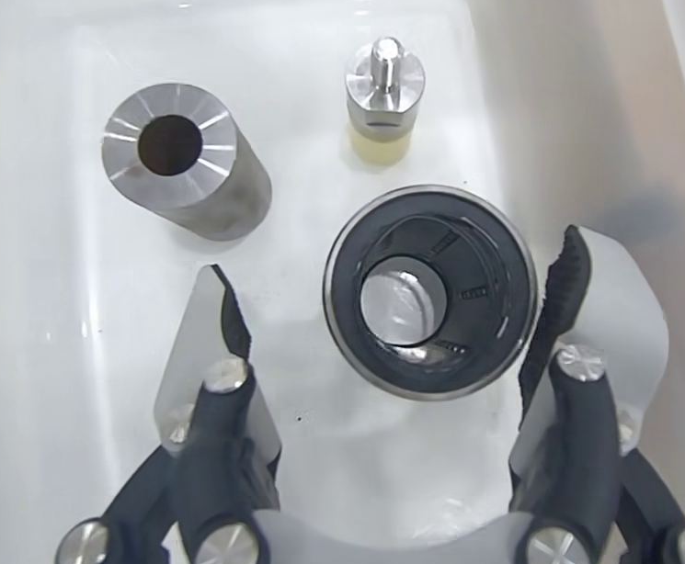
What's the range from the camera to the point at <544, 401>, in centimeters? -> 7.7 cm
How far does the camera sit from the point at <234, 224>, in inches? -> 6.5 in
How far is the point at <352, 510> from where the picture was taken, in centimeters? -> 16.9 cm
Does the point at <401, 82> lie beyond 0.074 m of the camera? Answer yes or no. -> yes
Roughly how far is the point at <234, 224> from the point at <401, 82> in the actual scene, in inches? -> 3.0 in
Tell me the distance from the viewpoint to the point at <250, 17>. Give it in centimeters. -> 18.7 cm
